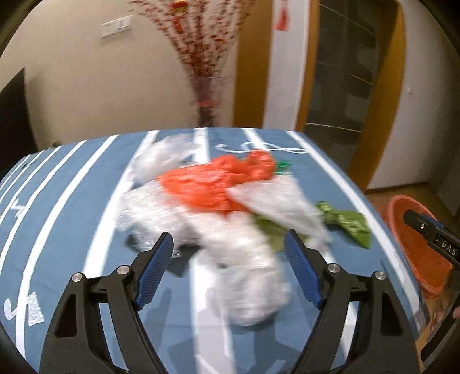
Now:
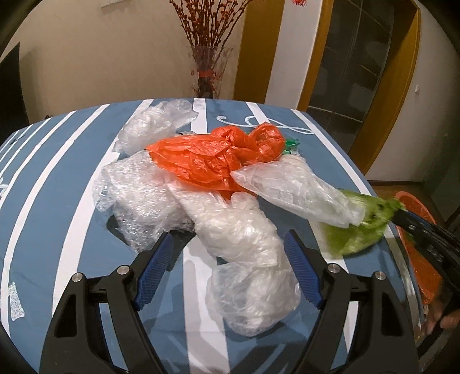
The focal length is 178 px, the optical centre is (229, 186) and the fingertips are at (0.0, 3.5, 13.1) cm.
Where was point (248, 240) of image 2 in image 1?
[244, 248]
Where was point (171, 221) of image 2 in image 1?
[181, 237]
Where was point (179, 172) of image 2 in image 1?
[185, 197]
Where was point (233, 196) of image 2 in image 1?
[230, 215]
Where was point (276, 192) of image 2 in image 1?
[264, 206]
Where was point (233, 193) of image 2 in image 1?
[231, 212]
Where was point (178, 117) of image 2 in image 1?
[182, 150]
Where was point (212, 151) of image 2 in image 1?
[212, 178]
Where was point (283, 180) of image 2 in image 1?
[270, 196]
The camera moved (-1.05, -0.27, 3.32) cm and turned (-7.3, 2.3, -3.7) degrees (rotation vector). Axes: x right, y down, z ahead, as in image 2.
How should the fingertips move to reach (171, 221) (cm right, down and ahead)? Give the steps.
Match in image 1: (181, 237)
Lens distortion: too large to triangulate
Depth by eye ≈ 13.7 cm
Right of the camera ≈ -4.7 cm
Down from the camera ≈ 2.8 cm
Offset = (right, down, depth) - fingertips = (-4.7, 2.8, 13.7) - (0.0, 3.5, 13.1) = (-4.7, -0.7, 0.6) cm
Would closing now pinch that exact spot? maybe
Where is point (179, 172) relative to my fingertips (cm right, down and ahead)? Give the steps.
Match in image 1: (185, 197)
Lens distortion: small
Without the rotation = (185, 197) rotated by (7.3, -2.3, 3.7) degrees = (177, 171)
Shift in x = 177 - 179 = -2 px, too small to triangulate
Depth by eye ≈ 14.6 cm
Right of the camera = (x - centre x) · depth / focal length = (179 - 229) · 14.6 / 178 = -4.1 cm
Down from the camera = (y - centre y) · depth / focal length = (172 - 186) · 14.6 / 178 = -1.1 cm
Offset = (right, down, depth) - fingertips = (-4.1, -1.1, 14.6) - (0.0, 3.5, 13.1) = (-4.1, -4.6, 1.5) cm
Would closing now pinch that exact spot? no
